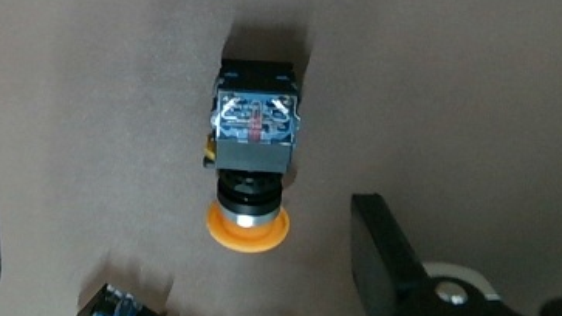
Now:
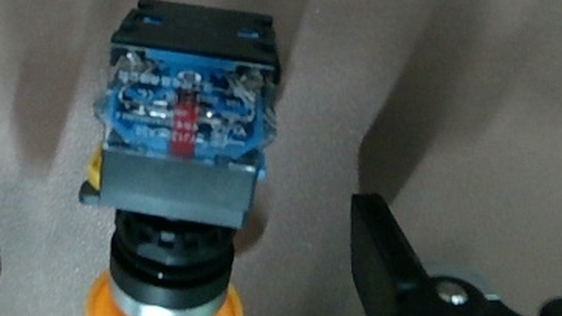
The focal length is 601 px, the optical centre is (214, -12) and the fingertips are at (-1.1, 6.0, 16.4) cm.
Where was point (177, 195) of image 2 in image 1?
[253, 160]
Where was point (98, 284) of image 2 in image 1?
[212, 205]
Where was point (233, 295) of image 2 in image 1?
[282, 209]
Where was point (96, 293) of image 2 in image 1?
[211, 210]
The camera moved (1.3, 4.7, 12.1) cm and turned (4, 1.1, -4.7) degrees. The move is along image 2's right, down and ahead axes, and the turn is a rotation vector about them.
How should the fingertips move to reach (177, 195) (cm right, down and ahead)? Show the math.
In image 1: (253, 160)
Lens distortion: small
Corrected for the turn = (253, 160) rotated by (-4, -1.1, 4.7) degrees = (226, 208)
Parallax in x = 226 − 177 = 49 px
Pixels from centre = 226 − 214 = 12 px
Depth = (focal length × move right − pixels from centre × move ahead) / parallax = (601 × 1.3 − 12 × 12.1) / 49 = (781.3 − 145.2) / 49 = 636.1 / 49 = 13.0 cm
Right of the camera = (x − centre x) × depth / focal length = (177 − 214) × 13.0 / 601 = -0.8 cm
Down from the camera = (y − centre y) × depth / focal length = (195 − (-12)) × 13.0 / 601 = 4.5 cm
From the fingertips = (right, down, depth) − fingertips = (-0.8, 4.5, 13.0) − (-1.1, 6.0, 16.4) = (0.3, -1.5, -3.4) cm
If I closed now, would that point be between the fingertips? no
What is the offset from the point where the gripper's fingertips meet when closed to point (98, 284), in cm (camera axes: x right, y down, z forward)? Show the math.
In image 1: (212, 205)
Lens distortion: small
Corrected for the turn = (212, 205) rotated by (-4, -1.1, 4.7) degrees = (180, 252)
Parallax in x = 180 − 98 = 82 px
Pixels from centre = 180 − 214 = -34 px
Depth = (focal length × move right − pixels from centre × move ahead) / parallax = (601 × 1.3 − (-34) × 12.1) / 82 = (781.3 − (-411.4)) / 82 = 1192.7 / 82 = 14.5 cm
Right of the camera = (x − centre x) × depth / focal length = (98 − 214) × 14.5 / 601 = -2.8 cm
Down from the camera = (y − centre y) × depth / focal length = (284 − (-12)) × 14.5 / 601 = 7.1 cm
From the fingertips = (right, down, depth) − fingertips = (-2.8, 7.1, 14.5) − (-1.1, 6.0, 16.4) = (-1.7, 1.1, -1.9) cm
If I closed now, would that point be between the fingertips? yes
